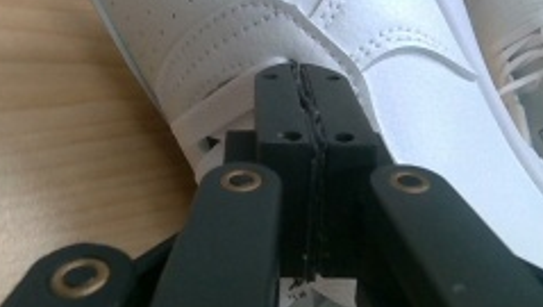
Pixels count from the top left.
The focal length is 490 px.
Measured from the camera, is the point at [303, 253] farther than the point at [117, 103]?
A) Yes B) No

B

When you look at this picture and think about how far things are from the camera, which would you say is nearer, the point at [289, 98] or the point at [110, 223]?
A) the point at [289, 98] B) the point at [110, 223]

A

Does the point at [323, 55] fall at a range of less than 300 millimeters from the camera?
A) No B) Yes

B

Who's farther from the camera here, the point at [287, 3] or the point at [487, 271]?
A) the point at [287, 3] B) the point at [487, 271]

A

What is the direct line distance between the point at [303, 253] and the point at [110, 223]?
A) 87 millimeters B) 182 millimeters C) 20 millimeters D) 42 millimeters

A

